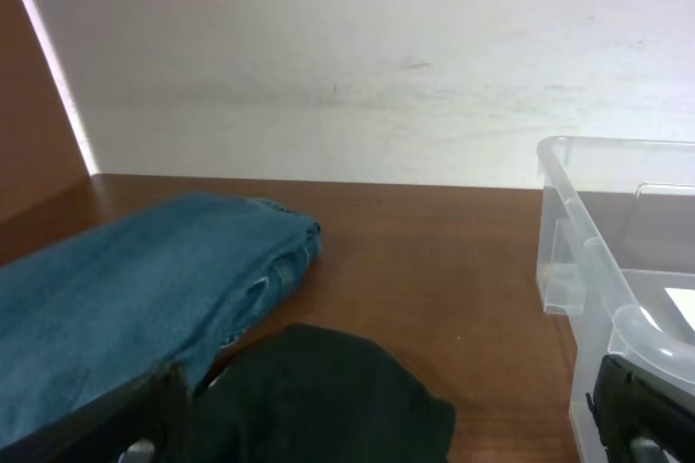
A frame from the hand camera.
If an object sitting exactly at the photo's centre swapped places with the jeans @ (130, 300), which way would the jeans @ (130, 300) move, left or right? right
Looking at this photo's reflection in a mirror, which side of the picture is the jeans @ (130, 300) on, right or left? right
